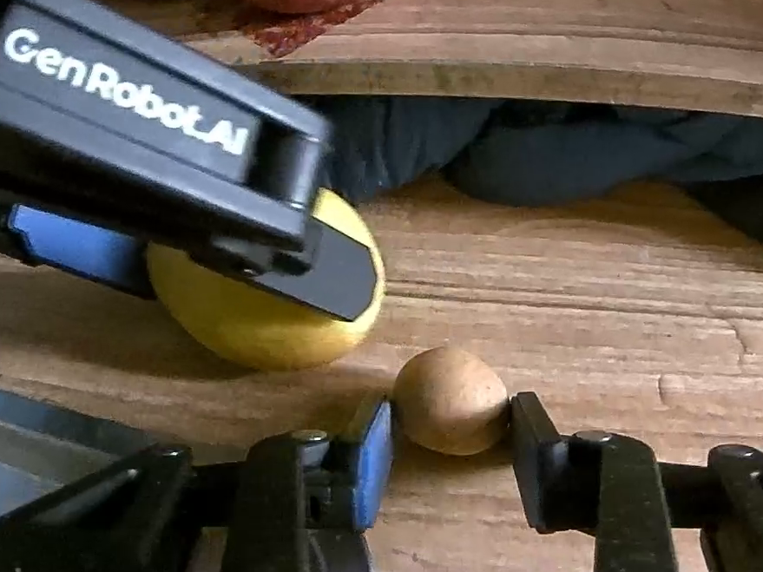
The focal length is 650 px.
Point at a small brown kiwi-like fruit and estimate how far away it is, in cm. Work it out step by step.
Pixel: (450, 401)
Endpoints: (450, 346), (450, 454)
Size in pixels = 454 - 346 = 108 px
True size ~ 2.4 cm
Distance from the camera = focal length * true size / size in pixels = 650 * 2.4 / 108 = 14.4 cm
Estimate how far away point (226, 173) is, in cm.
7.7
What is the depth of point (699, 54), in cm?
16.5
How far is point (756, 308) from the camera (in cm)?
18.9
